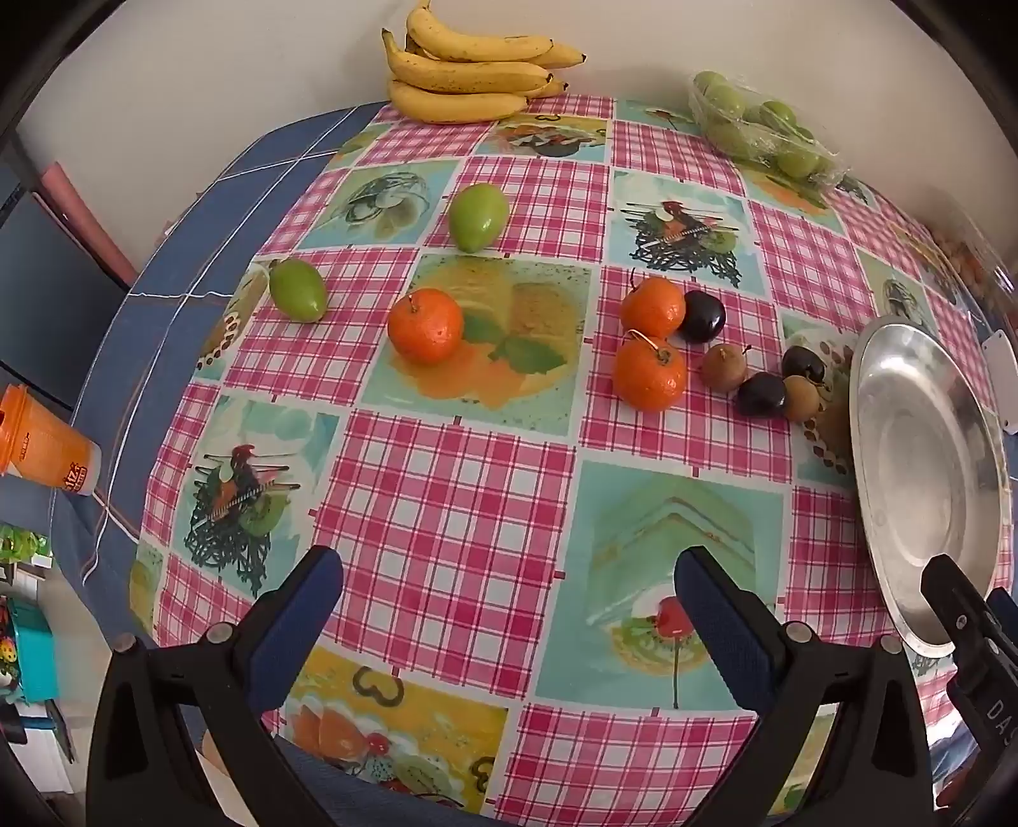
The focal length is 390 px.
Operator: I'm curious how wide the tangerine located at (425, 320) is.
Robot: roughly 4.0 cm
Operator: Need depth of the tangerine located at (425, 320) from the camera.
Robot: roughly 18.6 cm
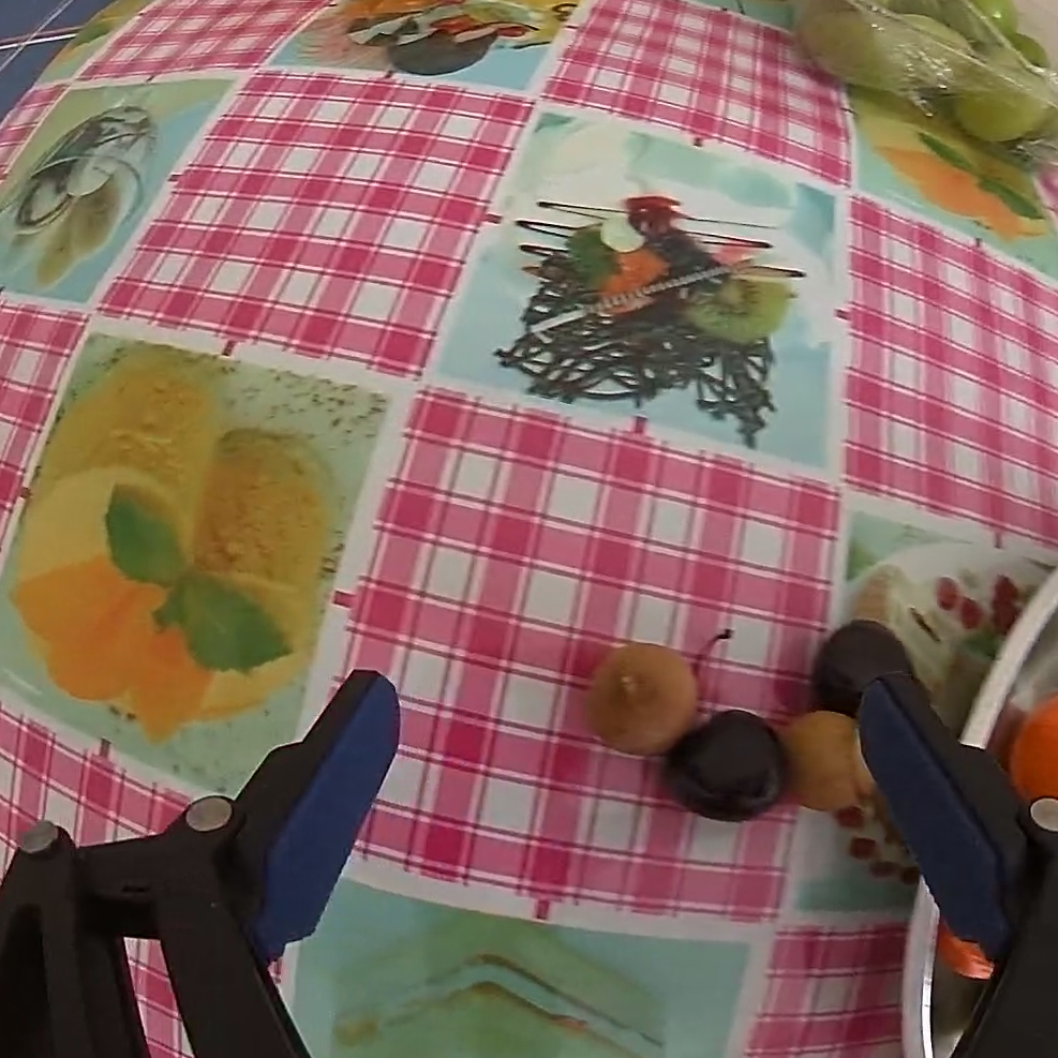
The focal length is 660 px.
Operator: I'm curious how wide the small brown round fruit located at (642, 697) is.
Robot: roughly 2.4 cm
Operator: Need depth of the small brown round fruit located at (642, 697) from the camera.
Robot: roughly 13.8 cm
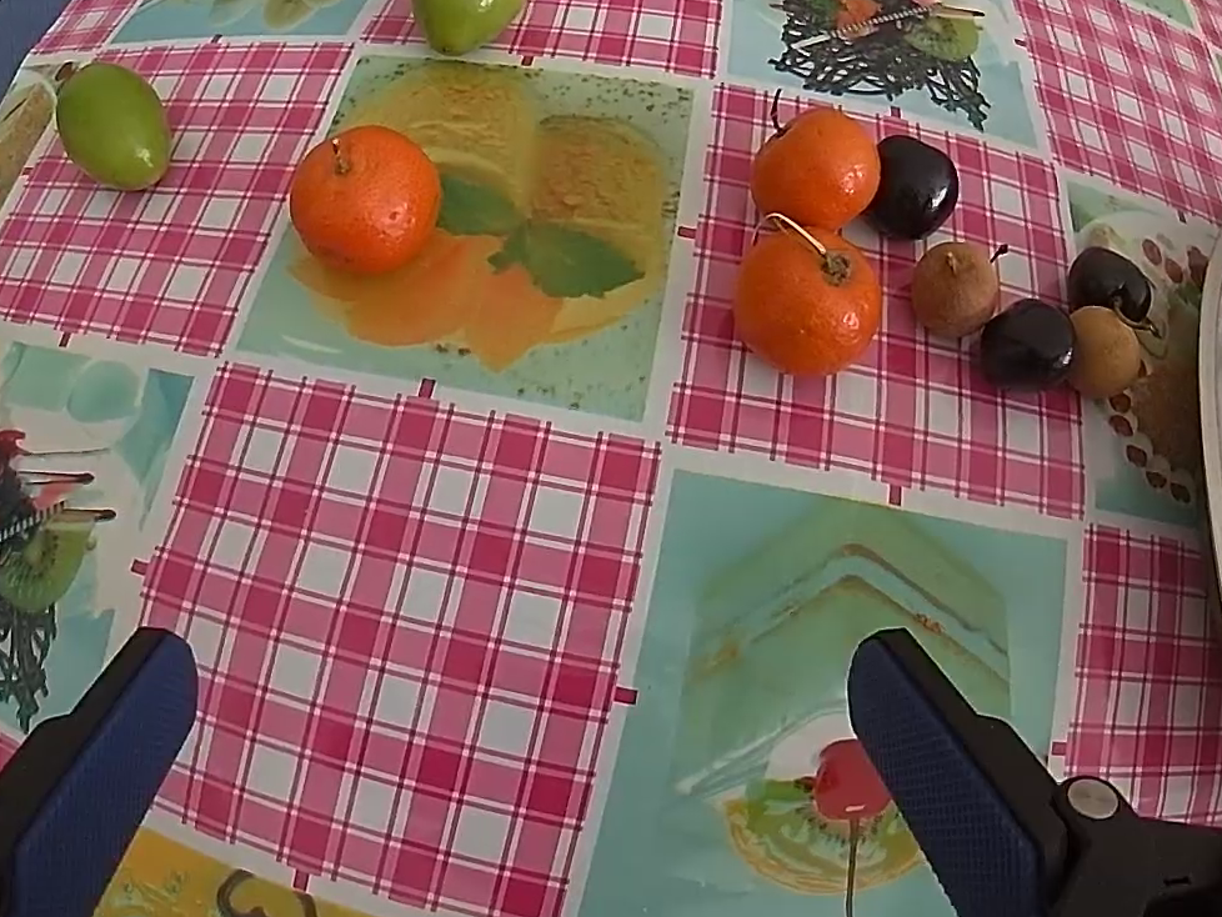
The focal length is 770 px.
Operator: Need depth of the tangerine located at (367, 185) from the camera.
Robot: roughly 18.5 cm
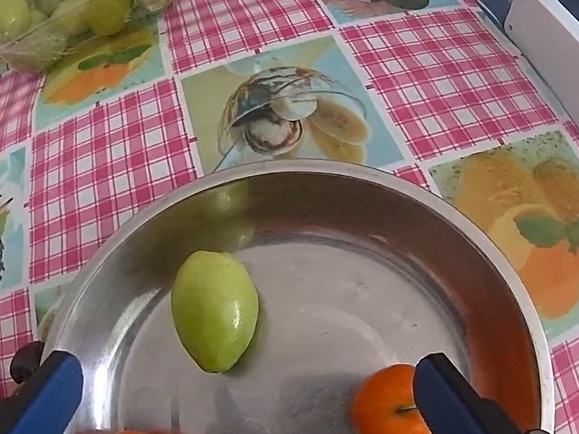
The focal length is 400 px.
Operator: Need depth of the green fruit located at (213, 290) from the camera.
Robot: roughly 17.0 cm
